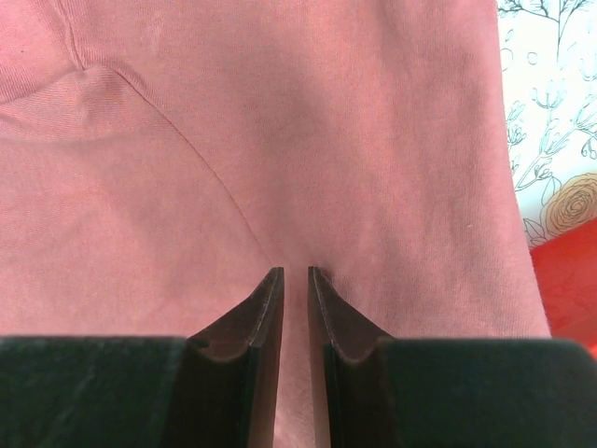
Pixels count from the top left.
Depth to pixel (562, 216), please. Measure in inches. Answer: roughly 7.8 inches
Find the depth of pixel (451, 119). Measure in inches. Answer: roughly 5.6 inches
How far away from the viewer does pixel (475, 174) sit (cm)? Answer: roughly 14.1 centimetres
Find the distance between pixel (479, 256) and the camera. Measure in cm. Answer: roughly 14.2 centimetres
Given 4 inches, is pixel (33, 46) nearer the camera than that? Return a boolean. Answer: false
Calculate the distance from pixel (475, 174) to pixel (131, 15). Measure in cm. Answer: roughly 14.1 centimetres
